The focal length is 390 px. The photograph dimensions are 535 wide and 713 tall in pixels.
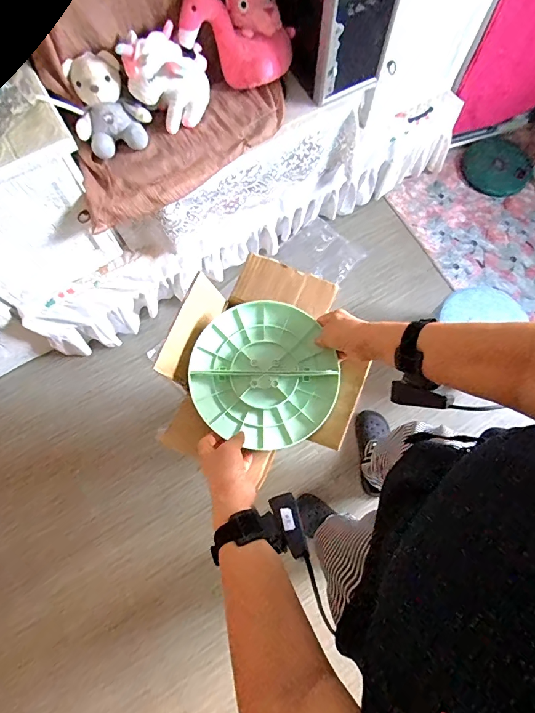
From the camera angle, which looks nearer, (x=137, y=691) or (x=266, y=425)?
(x=266, y=425)

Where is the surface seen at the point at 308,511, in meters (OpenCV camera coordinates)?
(0.125, 0.470, 1.192)

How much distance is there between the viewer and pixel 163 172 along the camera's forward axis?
37.72 inches

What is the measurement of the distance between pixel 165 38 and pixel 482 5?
0.852 meters

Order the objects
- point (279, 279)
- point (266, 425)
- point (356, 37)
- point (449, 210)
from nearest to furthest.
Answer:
point (266, 425) < point (279, 279) < point (356, 37) < point (449, 210)

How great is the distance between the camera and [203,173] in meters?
0.970

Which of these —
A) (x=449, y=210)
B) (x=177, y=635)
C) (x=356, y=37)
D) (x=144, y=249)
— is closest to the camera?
(x=356, y=37)

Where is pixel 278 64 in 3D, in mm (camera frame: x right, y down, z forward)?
(27, -702, 938)

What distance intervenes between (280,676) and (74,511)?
1326 mm

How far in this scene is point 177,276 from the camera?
1307 mm

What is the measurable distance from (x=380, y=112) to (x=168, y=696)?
1944 millimetres

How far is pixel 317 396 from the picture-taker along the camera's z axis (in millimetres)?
600

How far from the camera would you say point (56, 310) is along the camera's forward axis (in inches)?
45.09

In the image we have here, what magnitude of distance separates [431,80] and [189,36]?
2.689 ft

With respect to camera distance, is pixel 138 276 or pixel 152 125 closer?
pixel 152 125

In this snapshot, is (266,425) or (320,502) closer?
(266,425)

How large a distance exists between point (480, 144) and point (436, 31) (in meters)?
0.760

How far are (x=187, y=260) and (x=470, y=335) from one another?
1.051m

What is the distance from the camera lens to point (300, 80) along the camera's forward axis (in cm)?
103.1

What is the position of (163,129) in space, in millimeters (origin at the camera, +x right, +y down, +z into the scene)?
(-256, -559, 958)

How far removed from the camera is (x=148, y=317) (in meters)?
1.427

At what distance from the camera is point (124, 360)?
4.692 feet

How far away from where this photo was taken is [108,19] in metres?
0.804
